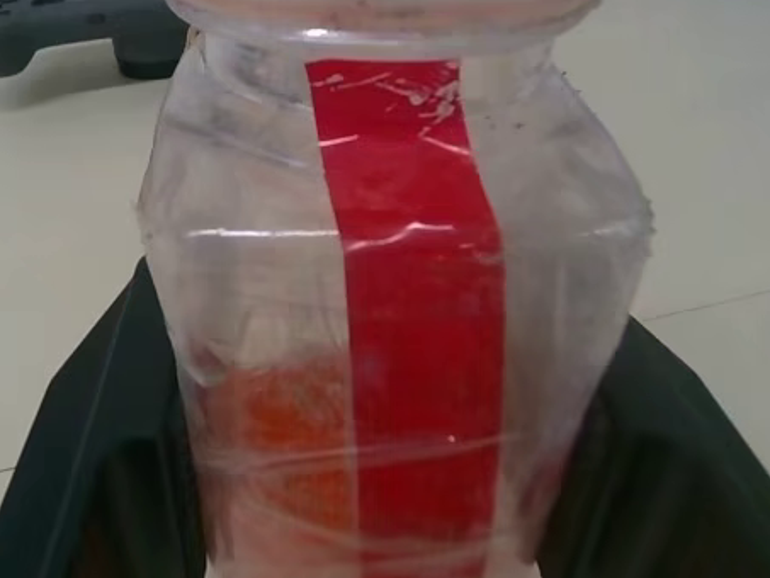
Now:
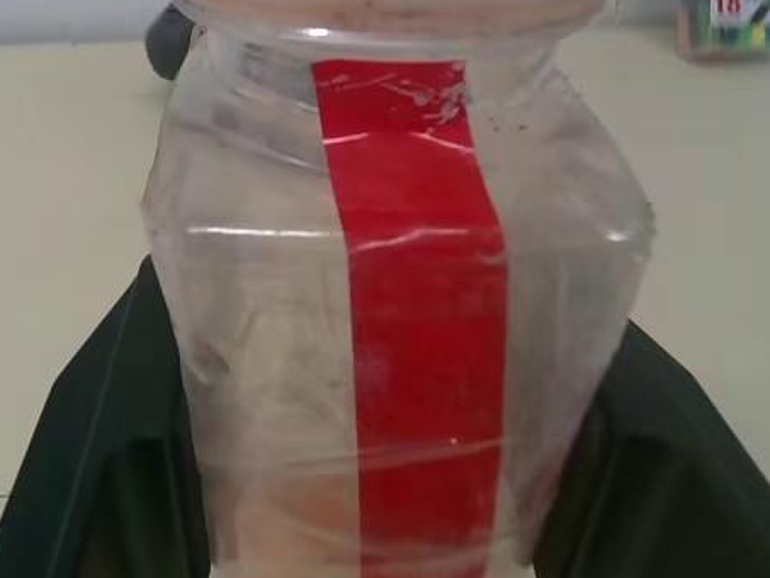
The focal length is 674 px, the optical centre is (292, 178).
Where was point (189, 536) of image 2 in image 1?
on the gripper
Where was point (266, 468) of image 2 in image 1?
moved
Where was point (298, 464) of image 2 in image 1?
moved
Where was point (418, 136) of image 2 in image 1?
moved
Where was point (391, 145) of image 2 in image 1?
moved
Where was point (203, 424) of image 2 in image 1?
moved
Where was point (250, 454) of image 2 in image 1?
moved
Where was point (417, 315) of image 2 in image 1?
on the gripper
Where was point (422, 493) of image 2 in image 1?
on the gripper
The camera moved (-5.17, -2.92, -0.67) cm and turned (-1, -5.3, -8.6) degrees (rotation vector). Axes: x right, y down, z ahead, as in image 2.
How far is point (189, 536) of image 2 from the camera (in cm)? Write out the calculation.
In image 1: it moves with the camera, so can't triangulate
Depth ≈ 6.7 cm
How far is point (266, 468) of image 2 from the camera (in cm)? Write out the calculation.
In image 1: it moved, so can't triangulate
Depth ≈ 6.5 cm
